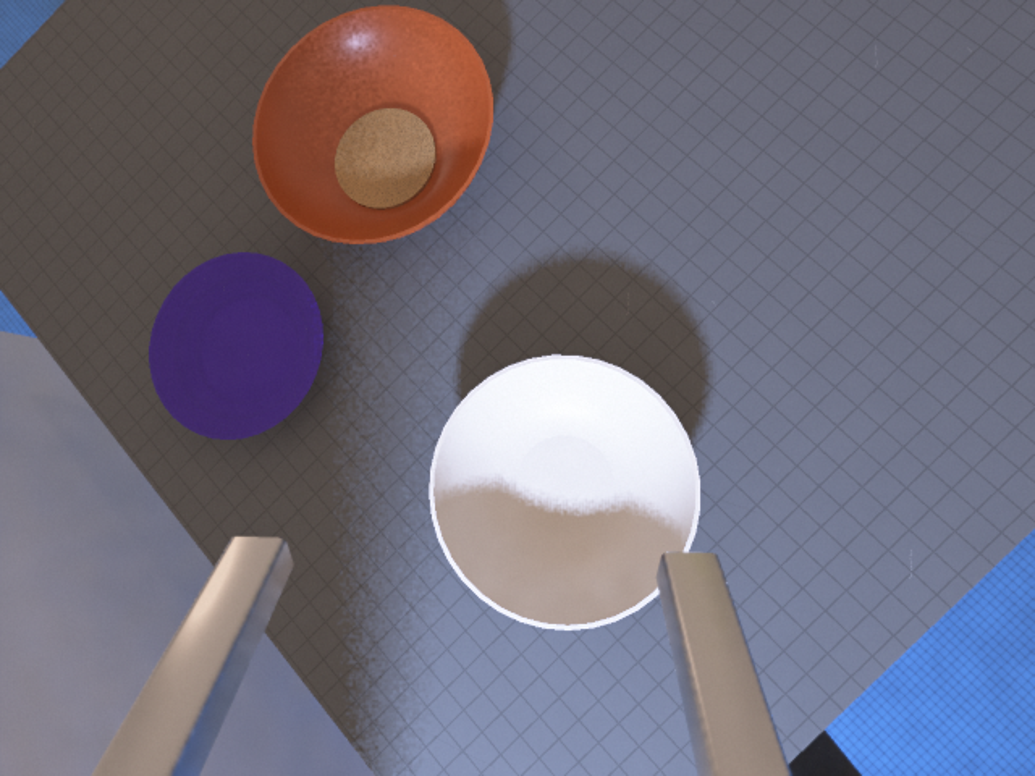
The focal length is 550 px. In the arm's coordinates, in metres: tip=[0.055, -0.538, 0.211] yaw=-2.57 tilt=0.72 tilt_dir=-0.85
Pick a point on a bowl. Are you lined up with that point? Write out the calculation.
Bowl: pixel (563, 492)
Where the gripper would land, going straight down: (564, 482)
Gap right in the image ~ 0.000 m
Gap up in the image ~ -0.007 m
Image right, in the arm's axes = (cos(yaw), sin(yaw)) = (cos(-2.57), sin(-2.57)) = (-0.841, -0.541)
Image up, in the arm's axes = (-sin(yaw), cos(yaw)) = (0.541, -0.841)
Move = gap right * image right + gap up * image up = 0.000 * (-0.841, -0.541) + (-0.007) * (0.541, -0.841) = (-0.004, 0.006) m
New position = tip + move = (0.055, -0.538) + (-0.004, 0.006) = (0.051, -0.532) m
Distance to move = sqrt((-0.004)**2 + 0.006**2) = 0.007 m
Lined up (within 0.02 m)? 0.007 < 0.02, so yes
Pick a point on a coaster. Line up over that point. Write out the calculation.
Coaster: pixel (385, 159)
Where the gripper would land, going straight down: (564, 482)
Gap right in the image ~ -0.150 m
Gap up in the image ~ 0.256 m
Image right, in the arm's axes = (cos(yaw), sin(yaw)) = (cos(-2.57), sin(-2.57)) = (-0.841, -0.541)
Image up, in the arm's axes = (-sin(yaw), cos(yaw)) = (0.541, -0.841)
Move = gap right * image right + gap up * image up = -0.150 * (-0.841, -0.541) + 0.256 * (0.541, -0.841) = (0.265, -0.134) m
New position = tip + move = (0.055, -0.538) + (0.265, -0.134) = (0.320, -0.672) m
Distance to move = sqrt(0.265**2 + (-0.134)**2) = 0.297 m
Lined up already (within 0.02 m)? 0.297 >= 0.02, so no
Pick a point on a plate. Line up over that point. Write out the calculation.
Plate: pixel (235, 346)
Where the gripper would land, going straight down: (564, 482)
Gap right in the image ~ -0.274 m
Gap up in the image ~ 0.101 m
Image right, in the arm's axes = (cos(yaw), sin(yaw)) = (cos(-2.57), sin(-2.57)) = (-0.841, -0.541)
Image up, in the arm's axes = (-sin(yaw), cos(yaw)) = (0.541, -0.841)
Move = gap right * image right + gap up * image up = -0.274 * (-0.841, -0.541) + 0.101 * (0.541, -0.841) = (0.285, 0.063) m
New position = tip + move = (0.055, -0.538) + (0.285, 0.063) = (0.340, -0.475) m
Distance to move = sqrt(0.285**2 + 0.063**2) = 0.292 m
Lined up already (within 0.02 m)? 0.292 >= 0.02, so no
